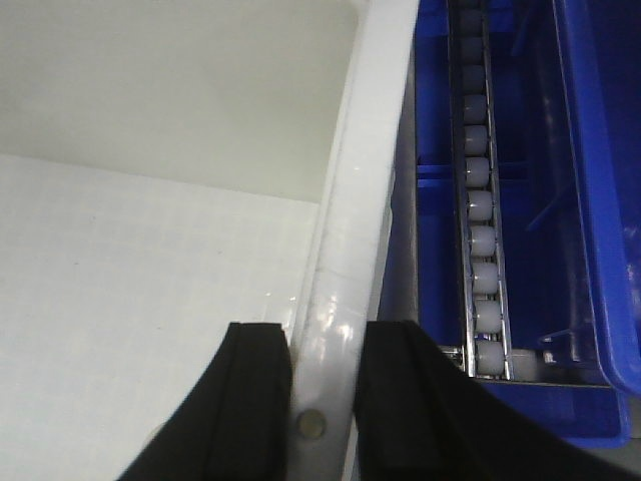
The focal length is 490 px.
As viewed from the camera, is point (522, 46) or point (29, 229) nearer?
point (29, 229)

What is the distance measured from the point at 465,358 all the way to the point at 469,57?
31.7 centimetres

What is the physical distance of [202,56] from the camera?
0.225m

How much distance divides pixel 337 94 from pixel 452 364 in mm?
164

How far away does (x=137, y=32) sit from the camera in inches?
8.66

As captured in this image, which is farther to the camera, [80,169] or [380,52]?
[80,169]

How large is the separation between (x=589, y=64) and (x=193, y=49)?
0.259 meters

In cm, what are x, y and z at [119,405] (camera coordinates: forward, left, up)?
(33.3, 13.2, -12.0)

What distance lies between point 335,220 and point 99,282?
29.9 centimetres

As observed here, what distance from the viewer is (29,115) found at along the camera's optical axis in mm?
324

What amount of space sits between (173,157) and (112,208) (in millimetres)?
82

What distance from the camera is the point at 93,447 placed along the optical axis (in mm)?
327

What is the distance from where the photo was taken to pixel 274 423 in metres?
0.084

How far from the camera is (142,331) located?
1.137 feet

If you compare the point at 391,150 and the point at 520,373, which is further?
the point at 520,373

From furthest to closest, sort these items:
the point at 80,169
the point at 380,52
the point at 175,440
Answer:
the point at 80,169
the point at 380,52
the point at 175,440

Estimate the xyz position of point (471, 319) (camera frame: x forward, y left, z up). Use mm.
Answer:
(443, -135, -84)

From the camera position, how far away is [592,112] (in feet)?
1.040

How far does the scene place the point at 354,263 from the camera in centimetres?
11.5

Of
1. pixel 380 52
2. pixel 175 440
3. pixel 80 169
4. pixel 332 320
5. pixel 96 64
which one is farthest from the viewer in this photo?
pixel 80 169

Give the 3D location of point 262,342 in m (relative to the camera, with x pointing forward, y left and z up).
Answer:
(0.104, 0.012, -0.025)

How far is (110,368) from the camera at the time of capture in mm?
341

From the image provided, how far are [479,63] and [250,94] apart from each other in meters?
0.377
